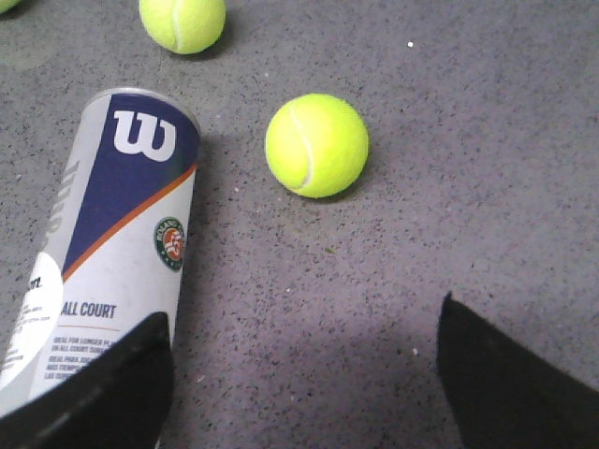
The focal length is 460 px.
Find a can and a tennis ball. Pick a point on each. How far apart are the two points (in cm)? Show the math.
Can: pixel (109, 266), depth ~ 21.4 cm
Tennis ball: pixel (316, 135), depth ~ 26.5 cm
Offset in the image plane ~ 12.1 cm
Depth offset = 26.5 - 21.4 = 5.1 cm
Straight-line distance = sqrt(offset in the image plane**2 + depth offset**2) = sqrt(12.1**2 + 5.1**2) = 13.1 cm
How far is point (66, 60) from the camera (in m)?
0.390
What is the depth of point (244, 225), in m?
0.298
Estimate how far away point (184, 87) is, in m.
0.368
